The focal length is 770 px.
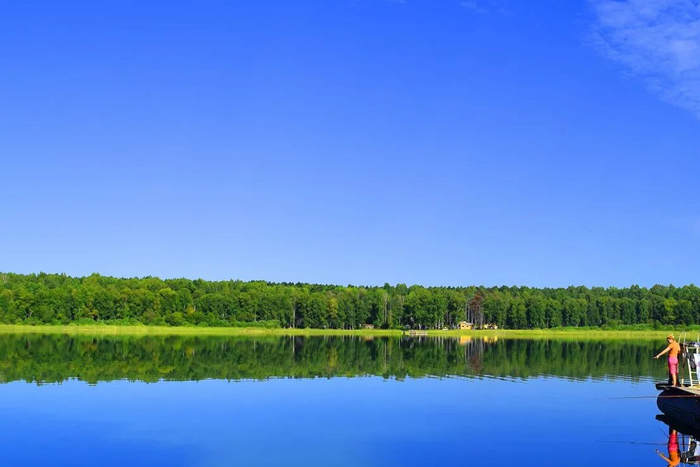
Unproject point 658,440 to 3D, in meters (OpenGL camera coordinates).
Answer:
(10.20, -6.88, -24.16)

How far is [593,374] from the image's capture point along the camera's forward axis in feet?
161

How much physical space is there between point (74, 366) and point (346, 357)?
25.1 meters

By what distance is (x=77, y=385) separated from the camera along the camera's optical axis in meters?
39.7

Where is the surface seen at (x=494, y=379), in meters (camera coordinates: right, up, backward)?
(8.71, -8.83, -45.21)

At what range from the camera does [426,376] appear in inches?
1897

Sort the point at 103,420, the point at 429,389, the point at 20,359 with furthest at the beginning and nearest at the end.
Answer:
1. the point at 20,359
2. the point at 429,389
3. the point at 103,420

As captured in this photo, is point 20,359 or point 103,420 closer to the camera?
point 103,420

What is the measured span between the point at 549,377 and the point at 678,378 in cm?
1004

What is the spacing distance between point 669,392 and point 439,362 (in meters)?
33.7

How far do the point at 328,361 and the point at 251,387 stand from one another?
2354 centimetres

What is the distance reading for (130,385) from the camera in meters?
40.4

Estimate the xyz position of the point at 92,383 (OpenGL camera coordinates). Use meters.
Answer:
(-13.05, -7.78, -40.70)

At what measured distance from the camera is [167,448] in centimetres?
2218

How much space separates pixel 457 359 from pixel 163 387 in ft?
112

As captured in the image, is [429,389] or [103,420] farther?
[429,389]

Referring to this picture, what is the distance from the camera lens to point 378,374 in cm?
4917

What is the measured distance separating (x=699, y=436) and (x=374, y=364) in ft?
115

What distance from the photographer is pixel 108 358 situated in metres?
62.0

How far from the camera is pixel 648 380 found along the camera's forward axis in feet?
149

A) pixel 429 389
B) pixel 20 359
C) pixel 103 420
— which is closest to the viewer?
pixel 103 420

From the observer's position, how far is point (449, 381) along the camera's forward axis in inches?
1752
